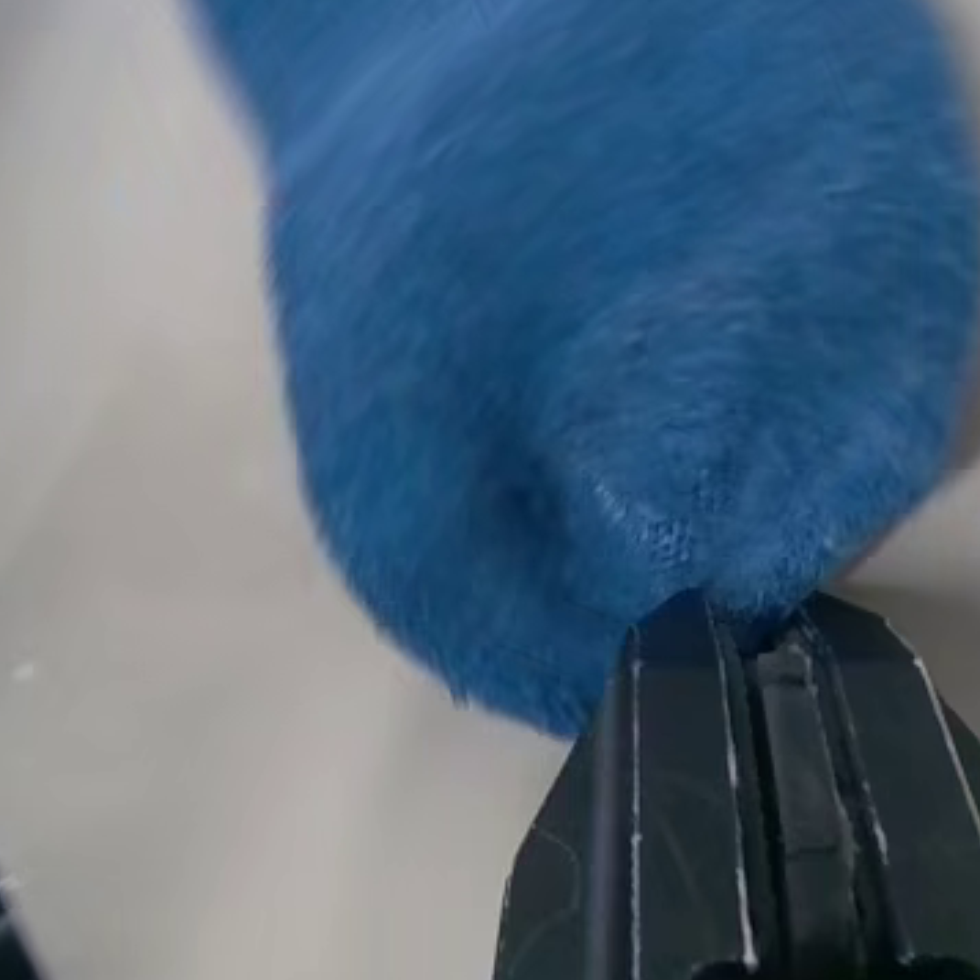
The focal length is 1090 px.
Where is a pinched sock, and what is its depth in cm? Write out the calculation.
Location: (597, 267)
Endpoints: (278, 317), (974, 160)
Size in the image = √((974 − 278)² + (317 − 160)²) = 713 px
True size ≈ 7.1 cm
Distance = focal length × true size / size in the image = 1090 × 7.1 / 713 = 10.9 cm
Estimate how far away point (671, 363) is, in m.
0.095
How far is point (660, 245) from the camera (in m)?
0.098
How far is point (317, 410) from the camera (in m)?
0.110
